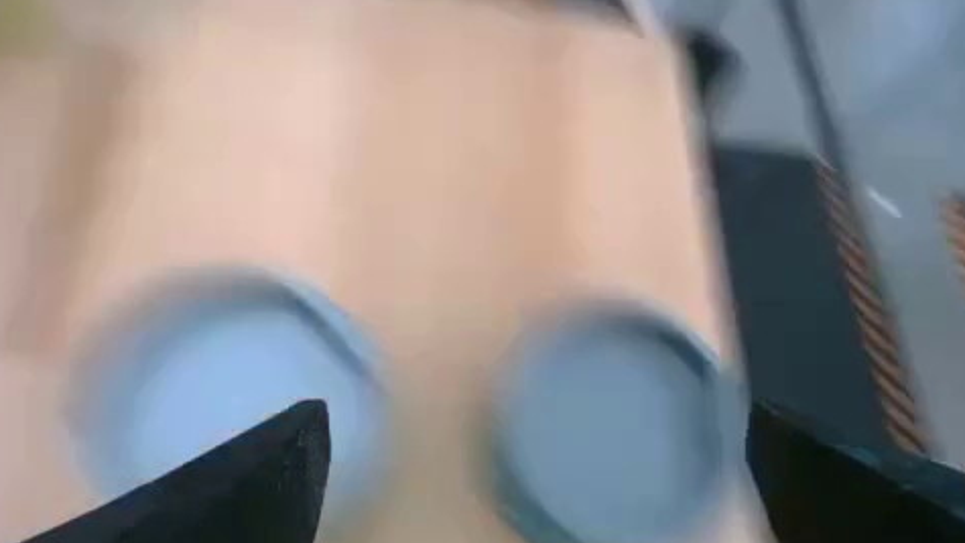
Query: side-to-side offset of the blue-grey-topped can located at column 620, row 401 from fingertips
In centimeters, please.
Result: Right 2.4 cm
Query: Camera distance of the blue-grey-topped can located at column 620, row 401 in centimeters?
Result: 17.3 cm
